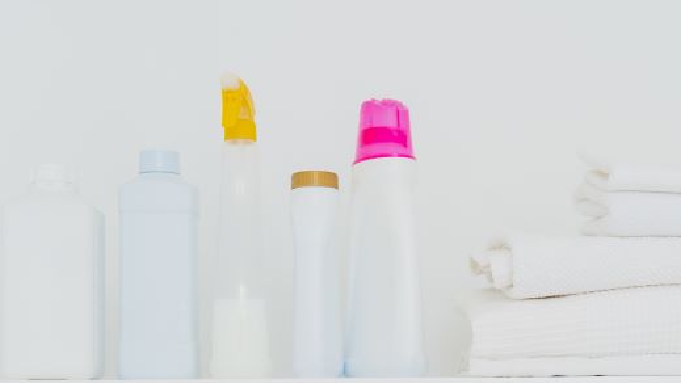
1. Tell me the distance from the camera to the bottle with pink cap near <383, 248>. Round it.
1.5 metres
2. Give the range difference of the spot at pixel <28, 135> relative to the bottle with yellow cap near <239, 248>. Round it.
0.3 metres
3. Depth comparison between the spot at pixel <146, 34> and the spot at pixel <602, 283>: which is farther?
the spot at pixel <146, 34>
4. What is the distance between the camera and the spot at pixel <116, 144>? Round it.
1.8 metres
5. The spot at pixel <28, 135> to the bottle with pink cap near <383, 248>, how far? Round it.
0.5 metres
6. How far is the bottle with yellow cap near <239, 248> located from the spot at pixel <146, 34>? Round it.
0.4 metres
